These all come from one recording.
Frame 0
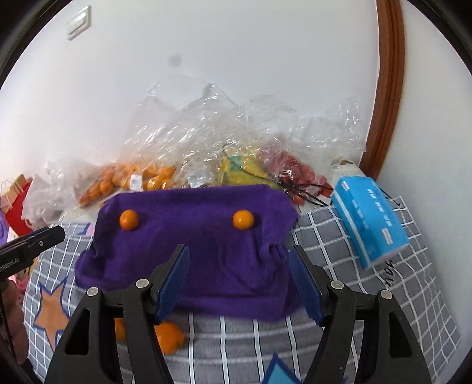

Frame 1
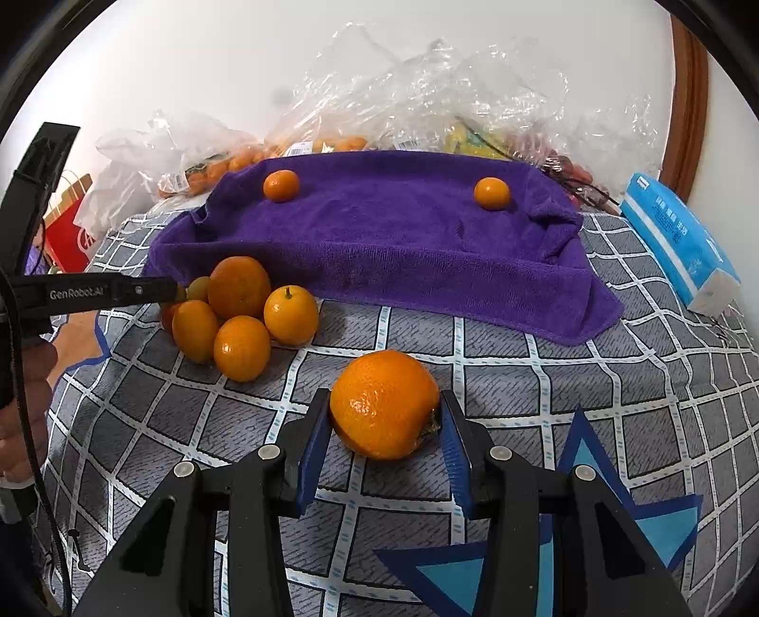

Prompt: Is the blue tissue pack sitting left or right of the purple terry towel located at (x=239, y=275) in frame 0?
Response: right

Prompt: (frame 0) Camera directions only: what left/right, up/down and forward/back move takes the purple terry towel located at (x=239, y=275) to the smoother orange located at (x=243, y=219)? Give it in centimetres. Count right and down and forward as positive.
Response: [0.6, -7.6, 4.3]

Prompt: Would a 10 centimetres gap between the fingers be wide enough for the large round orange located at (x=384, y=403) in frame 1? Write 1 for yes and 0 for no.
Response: 1

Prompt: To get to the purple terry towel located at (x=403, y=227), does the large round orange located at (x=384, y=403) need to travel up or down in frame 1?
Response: up

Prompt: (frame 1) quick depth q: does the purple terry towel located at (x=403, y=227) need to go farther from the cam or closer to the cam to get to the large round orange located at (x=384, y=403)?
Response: closer

